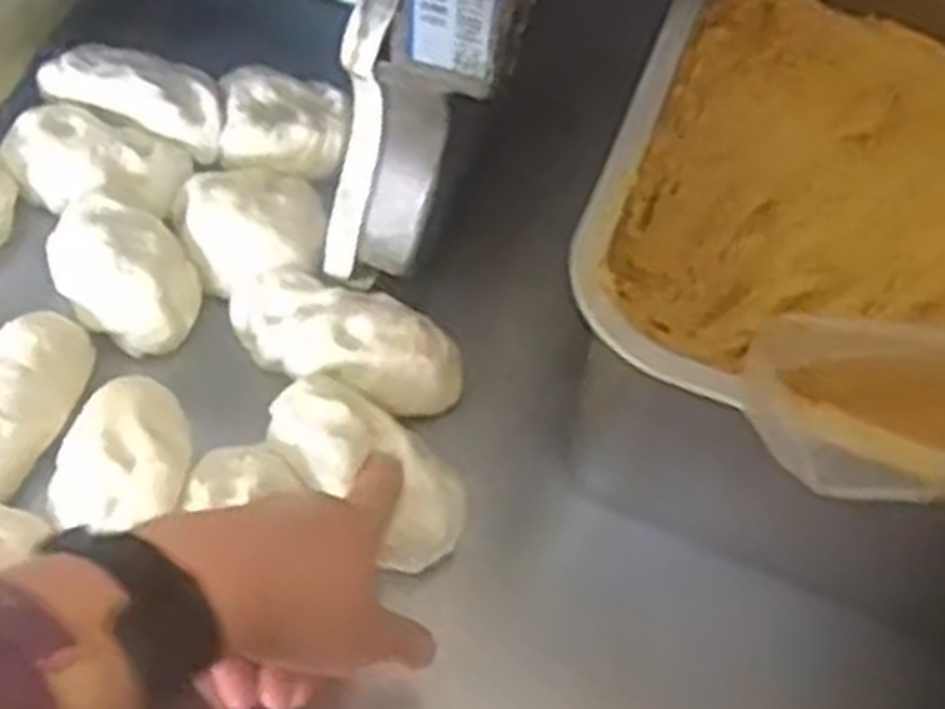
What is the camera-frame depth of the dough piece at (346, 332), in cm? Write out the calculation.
Edges: (229, 297), (463, 383)
Real size across the view ≈ 11.8 cm
Size in the image = √((463 - 229)² + (383 - 297)²) = 249 px
Focal length ≈ 1320 px
Depth = focal length × real size / size in the image = 1320 × 11.8 / 249 = 62.6 cm
